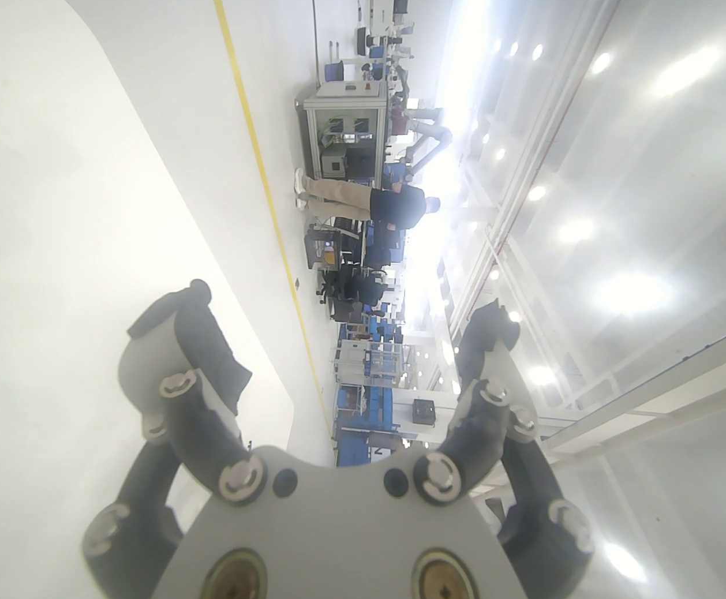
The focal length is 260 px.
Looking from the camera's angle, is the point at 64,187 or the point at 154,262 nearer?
the point at 64,187

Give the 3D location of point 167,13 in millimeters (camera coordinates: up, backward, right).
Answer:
(1227, -1049, -845)

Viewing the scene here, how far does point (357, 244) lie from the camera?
3621mm

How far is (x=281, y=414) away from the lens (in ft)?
2.566

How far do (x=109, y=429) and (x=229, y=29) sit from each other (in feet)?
7.196

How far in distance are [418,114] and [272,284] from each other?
3038mm

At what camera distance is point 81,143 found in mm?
214

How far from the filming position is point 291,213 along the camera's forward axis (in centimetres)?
263.7

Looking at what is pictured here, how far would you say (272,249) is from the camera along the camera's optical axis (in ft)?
7.459

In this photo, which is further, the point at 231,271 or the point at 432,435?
the point at 432,435

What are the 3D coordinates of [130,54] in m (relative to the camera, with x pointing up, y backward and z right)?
(0.913, -0.902, -0.870)

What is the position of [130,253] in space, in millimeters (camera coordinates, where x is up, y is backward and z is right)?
(50, -266, -256)

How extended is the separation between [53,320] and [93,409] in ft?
0.312

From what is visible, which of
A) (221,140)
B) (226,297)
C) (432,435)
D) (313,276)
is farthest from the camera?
(432,435)

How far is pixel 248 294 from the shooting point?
6.178 feet

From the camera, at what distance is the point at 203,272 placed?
0.394 m

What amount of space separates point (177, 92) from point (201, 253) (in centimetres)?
130.8

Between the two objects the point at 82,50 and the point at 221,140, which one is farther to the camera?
the point at 221,140

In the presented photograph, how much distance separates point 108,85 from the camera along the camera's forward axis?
0.236m

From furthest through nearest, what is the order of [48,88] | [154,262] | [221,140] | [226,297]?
[221,140] > [226,297] > [154,262] > [48,88]

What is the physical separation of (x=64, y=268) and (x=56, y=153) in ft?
0.308

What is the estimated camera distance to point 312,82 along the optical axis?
318.1cm

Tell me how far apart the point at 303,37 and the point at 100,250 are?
149.34 inches
